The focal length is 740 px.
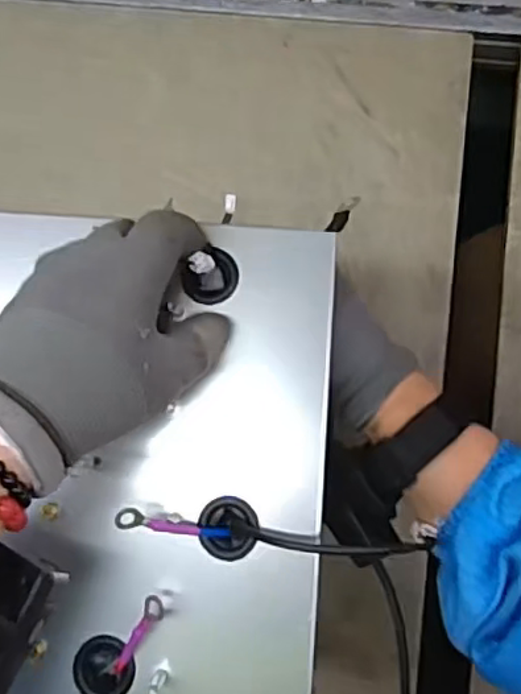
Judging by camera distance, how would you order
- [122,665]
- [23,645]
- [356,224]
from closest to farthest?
[23,645] → [122,665] → [356,224]

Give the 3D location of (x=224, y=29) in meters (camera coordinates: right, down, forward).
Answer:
(-0.032, -0.290, 0.648)

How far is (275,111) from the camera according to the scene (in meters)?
0.64

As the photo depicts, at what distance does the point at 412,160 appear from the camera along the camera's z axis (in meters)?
0.63

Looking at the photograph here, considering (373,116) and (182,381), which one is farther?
(373,116)

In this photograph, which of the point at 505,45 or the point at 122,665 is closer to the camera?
the point at 122,665

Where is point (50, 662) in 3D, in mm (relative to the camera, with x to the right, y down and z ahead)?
(-102, 151, 367)

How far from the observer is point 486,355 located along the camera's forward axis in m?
0.63

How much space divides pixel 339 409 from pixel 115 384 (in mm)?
159

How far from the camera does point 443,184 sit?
63.0cm

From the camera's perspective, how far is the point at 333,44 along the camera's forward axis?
0.64 metres

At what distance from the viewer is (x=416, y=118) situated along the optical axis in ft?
2.08

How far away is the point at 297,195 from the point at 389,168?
84mm

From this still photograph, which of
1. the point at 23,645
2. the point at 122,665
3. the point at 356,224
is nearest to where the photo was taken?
the point at 23,645

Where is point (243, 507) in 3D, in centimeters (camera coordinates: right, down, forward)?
(-0.9, 7.8, 37.5)

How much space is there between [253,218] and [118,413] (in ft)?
1.21

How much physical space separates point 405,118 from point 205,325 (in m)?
0.38

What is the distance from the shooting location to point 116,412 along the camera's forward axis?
29.3 centimetres

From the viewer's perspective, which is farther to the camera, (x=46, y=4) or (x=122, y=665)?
(x=46, y=4)

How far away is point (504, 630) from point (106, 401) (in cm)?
21.9

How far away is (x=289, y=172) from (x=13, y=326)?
0.38 meters

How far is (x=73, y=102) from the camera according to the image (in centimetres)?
65.0

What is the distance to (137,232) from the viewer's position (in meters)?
0.33
